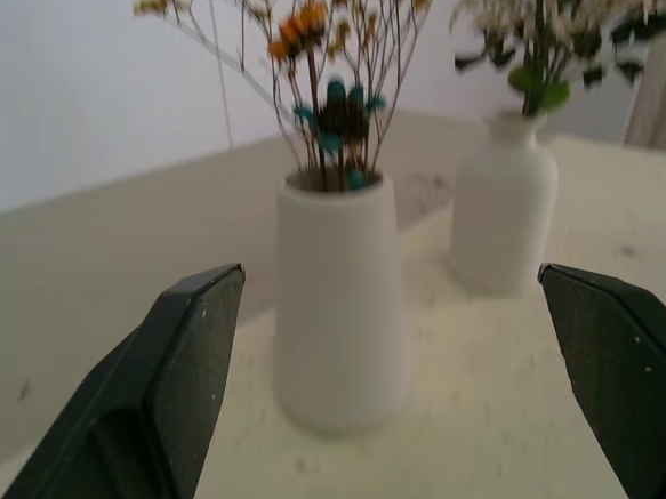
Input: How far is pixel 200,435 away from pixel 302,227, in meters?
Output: 0.135 m.
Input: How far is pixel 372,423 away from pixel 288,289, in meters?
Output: 0.094 m.
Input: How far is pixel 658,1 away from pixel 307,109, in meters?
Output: 0.227 m.
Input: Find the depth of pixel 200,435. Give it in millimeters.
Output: 76 mm.
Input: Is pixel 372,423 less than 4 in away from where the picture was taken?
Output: No.
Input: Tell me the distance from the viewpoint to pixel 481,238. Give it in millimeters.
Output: 342 mm.
